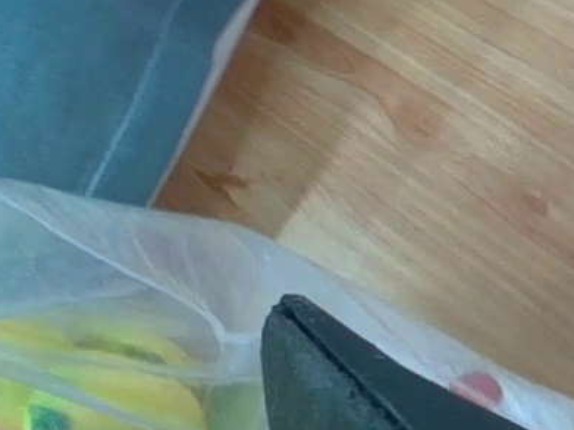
> Say which is nearer to the lens: the spot at 287,352 or the spot at 493,279.
The spot at 287,352
> From the camera, how far is the spot at 530,308?
324 millimetres
> Any idea how far the spot at 367,402 is from the spot at 454,18?
274 millimetres
